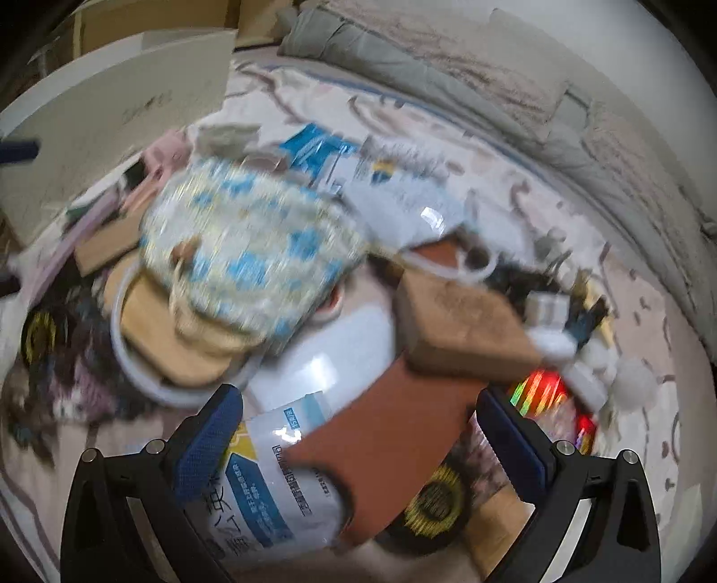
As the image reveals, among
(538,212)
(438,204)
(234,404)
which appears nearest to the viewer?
(234,404)

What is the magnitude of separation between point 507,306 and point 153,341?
0.191 metres

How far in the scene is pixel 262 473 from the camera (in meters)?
0.085

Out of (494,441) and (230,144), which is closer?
(494,441)

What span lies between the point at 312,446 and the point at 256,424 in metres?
0.024

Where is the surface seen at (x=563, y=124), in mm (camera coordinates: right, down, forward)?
(534, -484, 456)

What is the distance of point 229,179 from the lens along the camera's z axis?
12.4 centimetres

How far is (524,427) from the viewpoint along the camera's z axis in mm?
74

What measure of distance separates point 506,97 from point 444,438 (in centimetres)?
71.4

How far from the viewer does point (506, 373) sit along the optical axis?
0.391ft

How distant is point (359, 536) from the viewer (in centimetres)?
7.1

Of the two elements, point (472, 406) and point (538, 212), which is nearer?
point (472, 406)

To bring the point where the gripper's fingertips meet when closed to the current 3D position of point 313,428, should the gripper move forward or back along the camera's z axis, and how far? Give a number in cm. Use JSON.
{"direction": "back", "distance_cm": 3.0}

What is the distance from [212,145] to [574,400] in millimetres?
341

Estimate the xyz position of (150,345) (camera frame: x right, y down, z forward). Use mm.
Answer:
(-90, 16, 93)

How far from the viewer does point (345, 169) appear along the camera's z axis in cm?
20.0

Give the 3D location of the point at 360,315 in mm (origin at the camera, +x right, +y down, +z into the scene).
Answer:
(0, 3, 148)

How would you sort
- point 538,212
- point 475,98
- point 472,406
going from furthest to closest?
point 475,98 > point 538,212 > point 472,406

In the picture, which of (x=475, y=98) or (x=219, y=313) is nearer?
(x=219, y=313)

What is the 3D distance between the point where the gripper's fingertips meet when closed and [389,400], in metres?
0.021

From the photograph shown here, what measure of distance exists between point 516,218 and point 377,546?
0.300 m

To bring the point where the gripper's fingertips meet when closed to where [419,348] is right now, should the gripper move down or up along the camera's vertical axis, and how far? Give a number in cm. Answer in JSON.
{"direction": "up", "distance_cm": 2.0}

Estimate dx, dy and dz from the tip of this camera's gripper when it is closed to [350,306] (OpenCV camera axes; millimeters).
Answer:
(-7, -38, 22)

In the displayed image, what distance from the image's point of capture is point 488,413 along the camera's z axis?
95 millimetres

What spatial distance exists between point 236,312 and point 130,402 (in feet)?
0.228

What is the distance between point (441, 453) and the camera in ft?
0.326

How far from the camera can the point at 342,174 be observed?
0.196 meters
